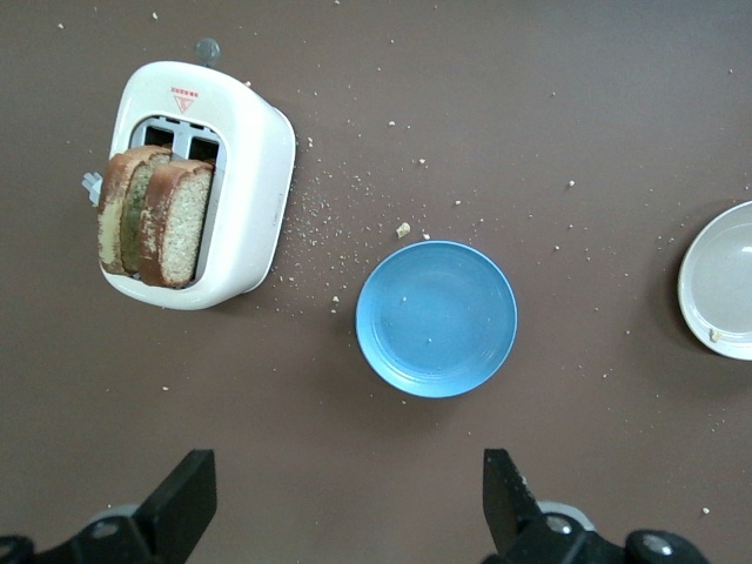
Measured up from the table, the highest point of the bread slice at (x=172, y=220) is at 0.233 m.
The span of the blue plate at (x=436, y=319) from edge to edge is 0.196 m.
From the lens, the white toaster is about 0.393 m away.
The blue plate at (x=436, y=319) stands 0.021 m high.
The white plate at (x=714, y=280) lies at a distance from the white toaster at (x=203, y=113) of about 0.612 m.
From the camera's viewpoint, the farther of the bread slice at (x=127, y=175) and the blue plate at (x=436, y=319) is the blue plate.
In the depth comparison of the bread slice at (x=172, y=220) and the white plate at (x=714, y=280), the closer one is the bread slice.
